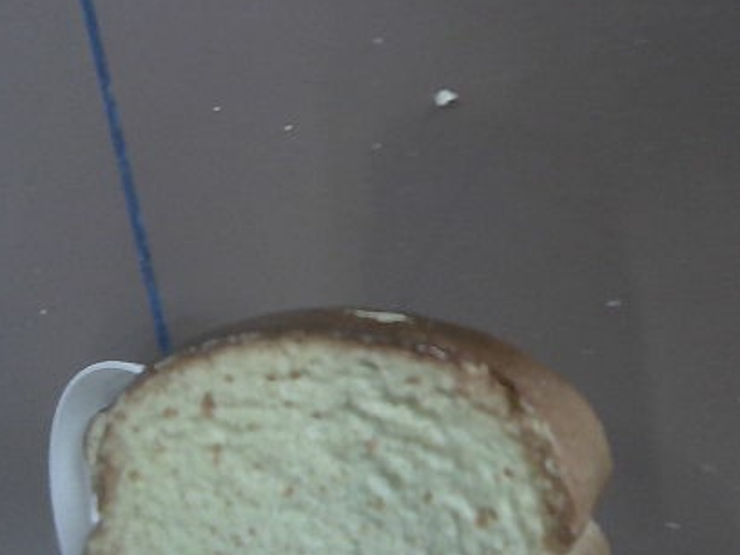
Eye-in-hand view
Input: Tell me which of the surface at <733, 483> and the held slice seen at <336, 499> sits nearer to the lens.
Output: The held slice seen at <336, 499>.
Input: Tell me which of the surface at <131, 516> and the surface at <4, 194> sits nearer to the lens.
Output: The surface at <131, 516>.
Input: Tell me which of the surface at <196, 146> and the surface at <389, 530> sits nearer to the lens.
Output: The surface at <389, 530>.
